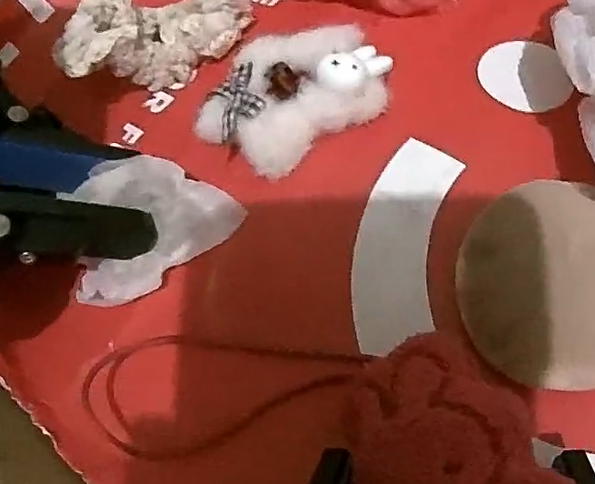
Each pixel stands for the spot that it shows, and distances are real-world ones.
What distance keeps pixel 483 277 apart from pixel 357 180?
0.05 meters

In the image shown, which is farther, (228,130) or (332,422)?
(228,130)

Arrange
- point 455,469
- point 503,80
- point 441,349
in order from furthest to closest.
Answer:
1. point 503,80
2. point 441,349
3. point 455,469

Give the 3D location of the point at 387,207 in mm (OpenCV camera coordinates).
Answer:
(25, -10, 154)

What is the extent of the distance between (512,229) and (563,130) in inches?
1.79

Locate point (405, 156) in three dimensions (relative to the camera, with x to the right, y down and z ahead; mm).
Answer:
(31, -25, 161)

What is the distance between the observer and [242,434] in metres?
0.14

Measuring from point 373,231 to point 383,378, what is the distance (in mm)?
51

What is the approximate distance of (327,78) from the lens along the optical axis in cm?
15.9

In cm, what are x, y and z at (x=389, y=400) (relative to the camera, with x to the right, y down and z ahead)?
(1.8, 3.1, 10.6)

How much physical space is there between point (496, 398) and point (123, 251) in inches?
4.46

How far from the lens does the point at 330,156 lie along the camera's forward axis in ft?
0.56

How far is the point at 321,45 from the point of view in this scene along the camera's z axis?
0.17m

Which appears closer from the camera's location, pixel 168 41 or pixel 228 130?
pixel 228 130

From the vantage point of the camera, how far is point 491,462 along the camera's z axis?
8.6 cm

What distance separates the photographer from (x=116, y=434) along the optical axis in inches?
5.87

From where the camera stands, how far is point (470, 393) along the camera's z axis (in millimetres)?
101

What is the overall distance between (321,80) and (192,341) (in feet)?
0.27

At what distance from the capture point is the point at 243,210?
0.17m

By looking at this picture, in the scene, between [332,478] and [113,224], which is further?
[113,224]

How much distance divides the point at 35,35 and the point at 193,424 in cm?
19.2

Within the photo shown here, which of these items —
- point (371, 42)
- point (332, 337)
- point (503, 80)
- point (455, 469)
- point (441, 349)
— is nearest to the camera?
point (455, 469)

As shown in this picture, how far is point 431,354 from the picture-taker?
0.369 ft
